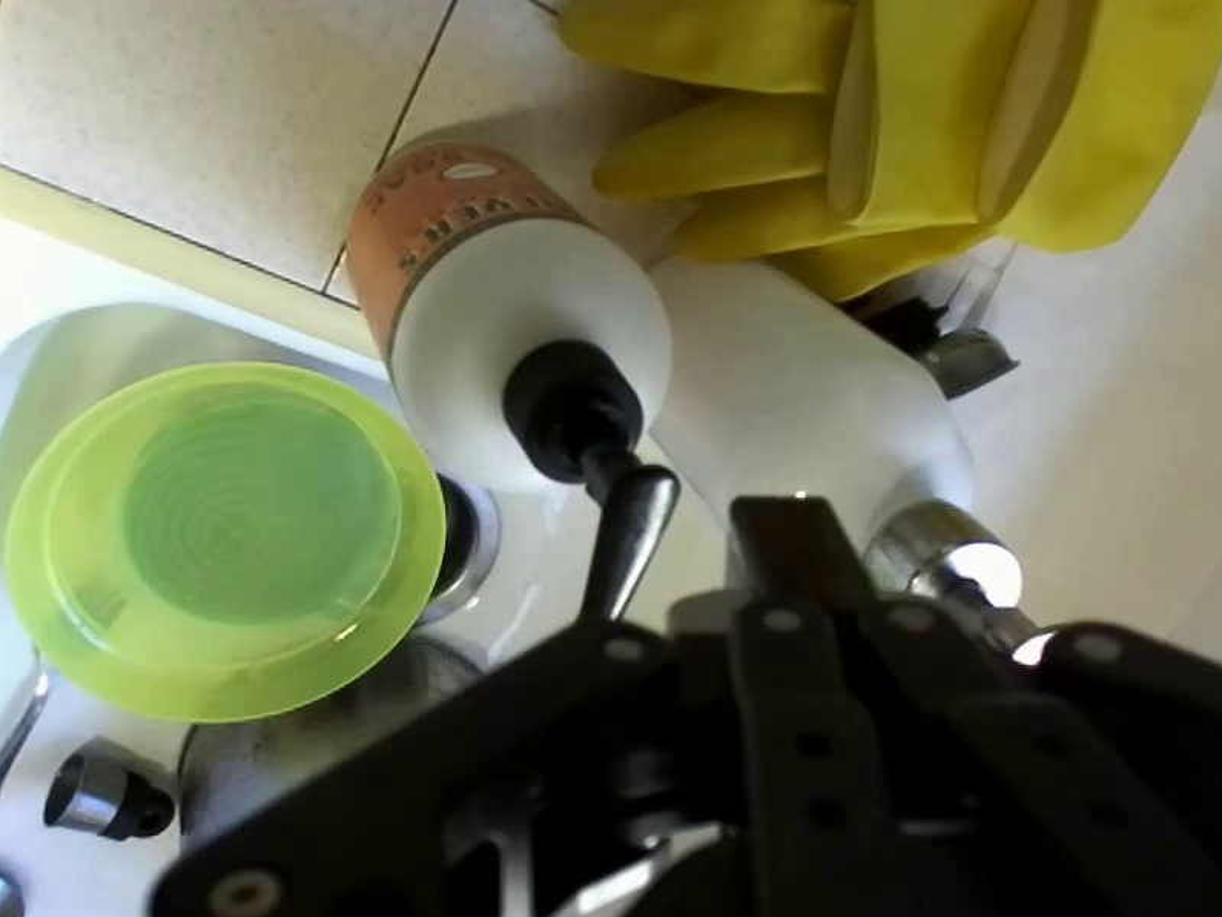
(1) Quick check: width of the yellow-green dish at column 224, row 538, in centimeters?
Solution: Around 18.6 centimeters
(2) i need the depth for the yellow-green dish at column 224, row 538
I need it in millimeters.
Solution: Around 517 millimeters
